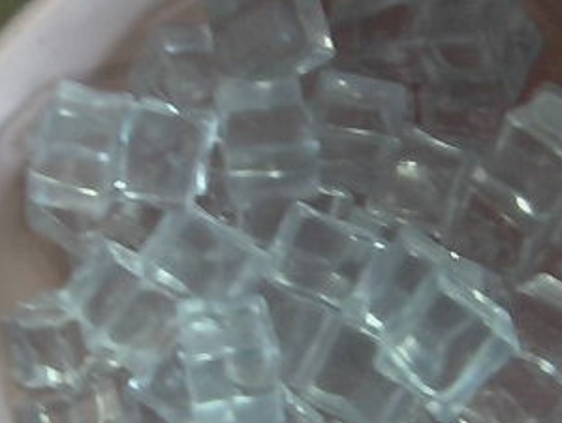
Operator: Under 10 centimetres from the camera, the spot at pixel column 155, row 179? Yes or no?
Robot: no
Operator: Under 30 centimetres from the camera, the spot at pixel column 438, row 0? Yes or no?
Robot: yes
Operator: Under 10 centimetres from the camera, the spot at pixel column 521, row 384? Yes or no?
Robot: no
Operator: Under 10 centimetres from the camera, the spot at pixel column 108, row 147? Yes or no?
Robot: no
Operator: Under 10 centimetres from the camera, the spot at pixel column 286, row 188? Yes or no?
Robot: no
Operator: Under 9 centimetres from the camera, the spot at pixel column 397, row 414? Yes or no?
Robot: no
